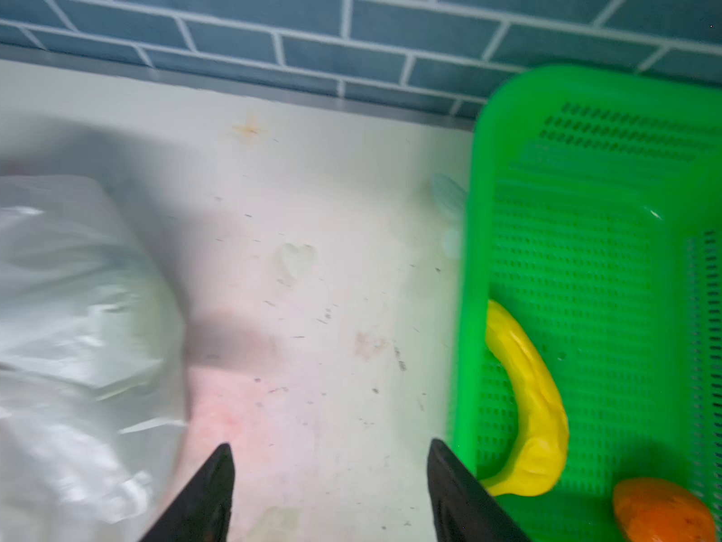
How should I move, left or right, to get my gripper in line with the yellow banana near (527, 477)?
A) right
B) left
A) right

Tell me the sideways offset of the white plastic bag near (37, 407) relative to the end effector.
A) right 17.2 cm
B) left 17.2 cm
B) left 17.2 cm

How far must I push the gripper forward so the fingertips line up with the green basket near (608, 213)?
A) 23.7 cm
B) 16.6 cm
A) 23.7 cm

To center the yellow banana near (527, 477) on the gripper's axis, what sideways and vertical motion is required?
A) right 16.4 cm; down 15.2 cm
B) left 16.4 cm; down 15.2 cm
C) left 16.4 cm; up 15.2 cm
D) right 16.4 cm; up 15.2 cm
A) right 16.4 cm; down 15.2 cm

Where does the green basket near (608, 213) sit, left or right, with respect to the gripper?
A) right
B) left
A) right

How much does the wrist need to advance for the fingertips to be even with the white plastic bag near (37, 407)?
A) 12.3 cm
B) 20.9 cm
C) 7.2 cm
C) 7.2 cm

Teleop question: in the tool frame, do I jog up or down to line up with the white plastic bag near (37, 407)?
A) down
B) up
A) down

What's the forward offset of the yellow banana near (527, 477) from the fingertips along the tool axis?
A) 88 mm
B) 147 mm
A) 88 mm

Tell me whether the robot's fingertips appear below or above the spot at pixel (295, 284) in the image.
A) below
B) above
A) below

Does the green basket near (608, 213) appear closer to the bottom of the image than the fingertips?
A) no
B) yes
A) no

